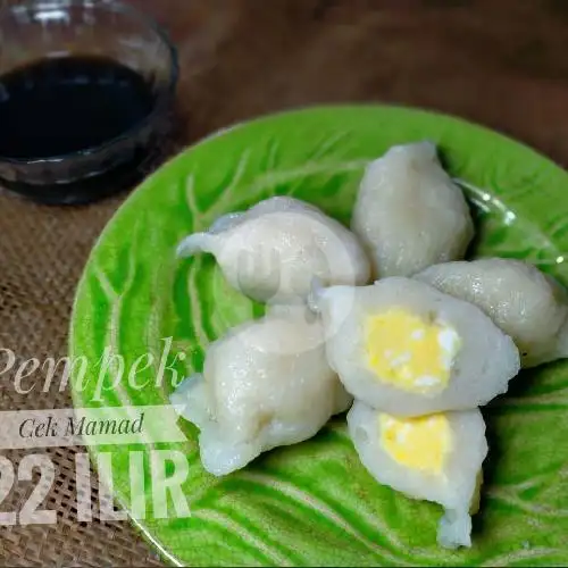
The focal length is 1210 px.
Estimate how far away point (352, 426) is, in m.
0.36
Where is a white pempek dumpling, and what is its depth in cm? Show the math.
Location: (414, 347)
Edge pixels: (311, 308), (516, 374)
Apparent size = sqrt((516 - 311)^2 + (374 - 308)^2) = 215 px
True size ≈ 6.3 cm
Depth = focal length * true size / apparent size = 1210 * 6.3 / 215 = 35.5 cm
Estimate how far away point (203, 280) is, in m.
0.41
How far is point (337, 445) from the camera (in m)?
0.37
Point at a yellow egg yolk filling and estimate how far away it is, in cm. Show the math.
Location: (410, 350)
Edge pixels: (365, 331), (450, 368)
Apparent size = sqrt((450 - 365)^2 + (368 - 331)^2) = 93 px
True size ≈ 2.7 cm
Depth = focal length * true size / apparent size = 1210 * 2.7 / 93 = 35.1 cm
